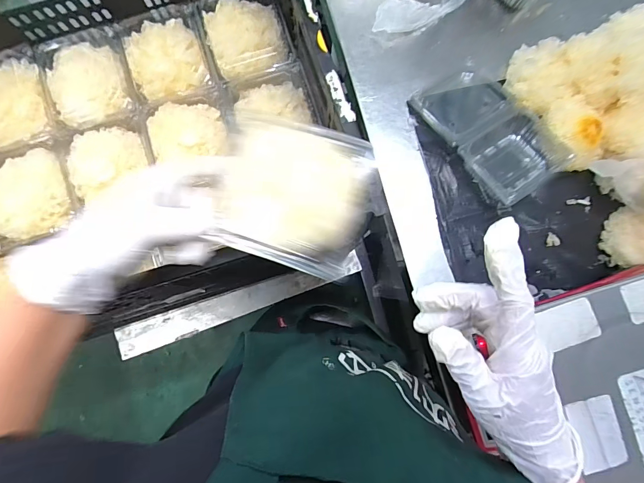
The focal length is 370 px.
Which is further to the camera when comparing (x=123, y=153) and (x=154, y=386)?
(x=154, y=386)

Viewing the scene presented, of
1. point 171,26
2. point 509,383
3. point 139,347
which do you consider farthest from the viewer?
point 139,347

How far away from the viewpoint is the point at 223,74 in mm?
500

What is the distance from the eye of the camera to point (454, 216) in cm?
57.4

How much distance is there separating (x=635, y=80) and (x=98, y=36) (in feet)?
2.527

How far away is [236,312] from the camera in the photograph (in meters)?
0.790

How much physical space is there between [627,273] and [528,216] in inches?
5.77

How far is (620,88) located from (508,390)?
1.756 ft

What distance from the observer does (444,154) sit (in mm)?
583

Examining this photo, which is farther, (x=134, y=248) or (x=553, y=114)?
(x=553, y=114)

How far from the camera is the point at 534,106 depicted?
1.880 ft

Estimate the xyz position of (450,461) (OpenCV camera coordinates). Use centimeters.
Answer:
(8.8, 15.0, 24.9)

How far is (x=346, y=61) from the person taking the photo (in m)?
0.607

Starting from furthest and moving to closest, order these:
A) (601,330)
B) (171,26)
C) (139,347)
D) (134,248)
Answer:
(139,347)
(171,26)
(601,330)
(134,248)

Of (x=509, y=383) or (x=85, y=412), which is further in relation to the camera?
(x=85, y=412)

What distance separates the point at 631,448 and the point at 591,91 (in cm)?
48.9

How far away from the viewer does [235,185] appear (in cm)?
31.6

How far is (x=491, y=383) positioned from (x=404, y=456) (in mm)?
80

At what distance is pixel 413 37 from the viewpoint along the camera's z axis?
62.5cm

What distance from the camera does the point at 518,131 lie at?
59.2 centimetres

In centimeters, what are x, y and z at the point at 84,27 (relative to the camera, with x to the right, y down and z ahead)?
(-32.2, -29.0, 49.5)

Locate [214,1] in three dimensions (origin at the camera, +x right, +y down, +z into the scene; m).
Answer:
(-0.150, -0.336, 0.511)

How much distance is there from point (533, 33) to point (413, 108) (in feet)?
0.870
